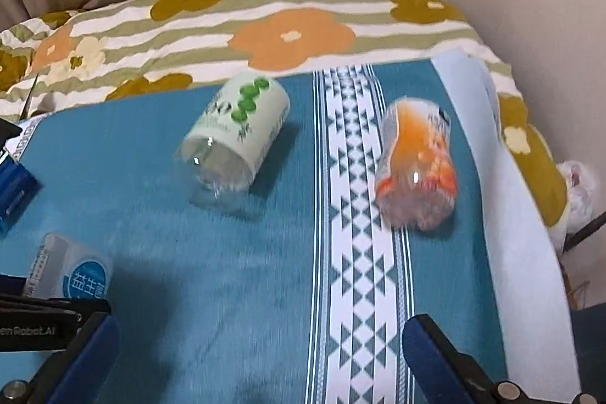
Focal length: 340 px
**Would the green-labelled cup @ [235, 142] make it through a 20 mm-wide passage? Yes or no?**
no

**For my depth test, please say which of the orange-labelled cup @ [417, 172] and the flowered striped quilt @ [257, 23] is the farther object.**
the flowered striped quilt

